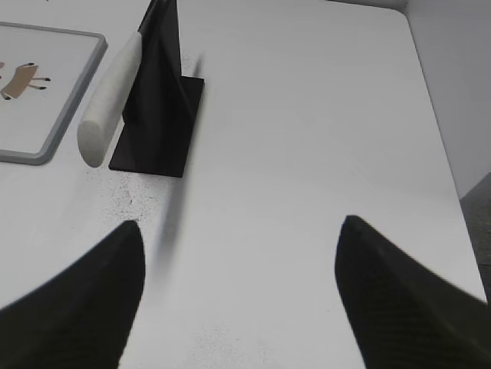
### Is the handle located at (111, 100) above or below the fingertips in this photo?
above

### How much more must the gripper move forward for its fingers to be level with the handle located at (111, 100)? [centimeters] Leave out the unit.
16.0

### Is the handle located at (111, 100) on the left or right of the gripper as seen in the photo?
left

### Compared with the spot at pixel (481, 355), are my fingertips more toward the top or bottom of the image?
top

